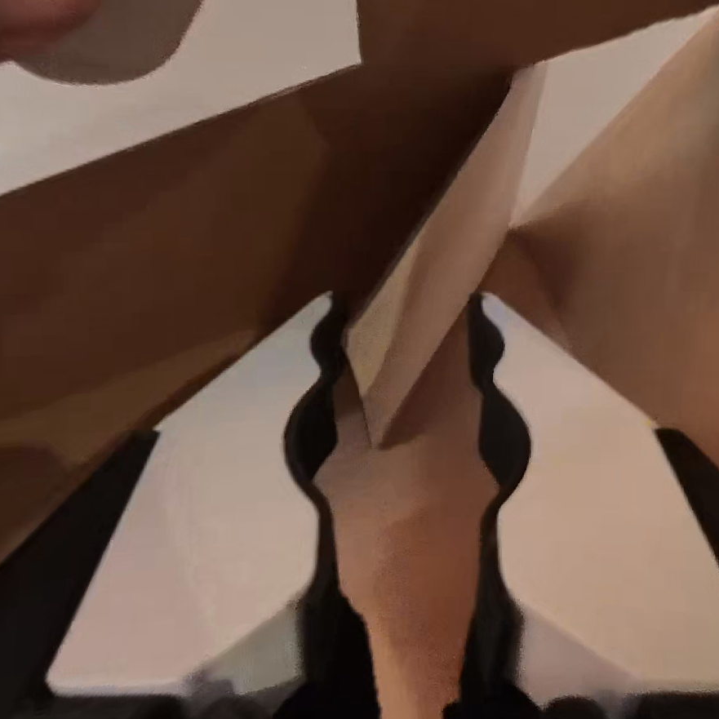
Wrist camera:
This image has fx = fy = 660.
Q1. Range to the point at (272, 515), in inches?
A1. Somewhere near 3.2 inches.

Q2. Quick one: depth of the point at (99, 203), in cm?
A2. The depth is 14.9 centimeters.

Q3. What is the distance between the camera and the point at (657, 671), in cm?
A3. That's 6.1 centimeters.

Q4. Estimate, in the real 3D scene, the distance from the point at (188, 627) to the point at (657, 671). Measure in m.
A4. Best guess: 0.047 meters.

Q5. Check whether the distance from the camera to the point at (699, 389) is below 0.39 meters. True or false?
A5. true

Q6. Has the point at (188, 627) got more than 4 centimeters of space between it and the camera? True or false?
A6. true

